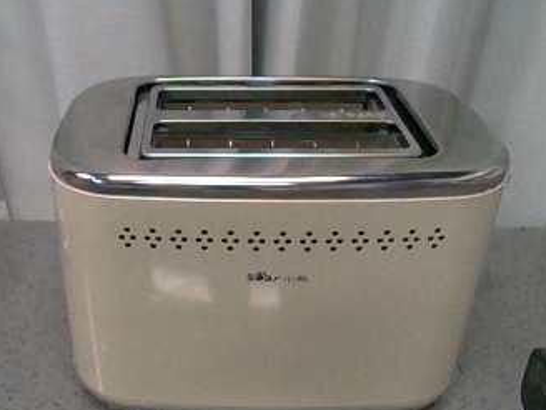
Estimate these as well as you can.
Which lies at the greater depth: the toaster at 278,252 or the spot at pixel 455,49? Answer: Between the spot at pixel 455,49 and the toaster at 278,252, the one that lies farther from the camera is the spot at pixel 455,49.
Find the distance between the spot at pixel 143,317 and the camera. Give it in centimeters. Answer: The spot at pixel 143,317 is at a depth of 36.5 cm.
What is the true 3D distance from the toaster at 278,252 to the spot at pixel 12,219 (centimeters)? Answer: The Euclidean distance from the toaster at 278,252 to the spot at pixel 12,219 measures 39.8 cm.
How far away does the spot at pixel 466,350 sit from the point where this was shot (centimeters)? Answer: The distance from the camera to the spot at pixel 466,350 is 50.3 cm.
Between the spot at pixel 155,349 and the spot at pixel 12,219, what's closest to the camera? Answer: For the spot at pixel 155,349 versus the spot at pixel 12,219, closer to the camera is the spot at pixel 155,349.
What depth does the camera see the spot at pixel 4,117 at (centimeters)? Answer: The z-distance from the camera to the spot at pixel 4,117 is 58.9 cm.
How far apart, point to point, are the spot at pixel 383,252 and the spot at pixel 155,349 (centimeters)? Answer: The direct distance between the spot at pixel 383,252 and the spot at pixel 155,349 works out to 14.0 cm.
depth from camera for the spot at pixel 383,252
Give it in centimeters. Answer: In this image, the depth of the spot at pixel 383,252 is roughly 35.5 cm.
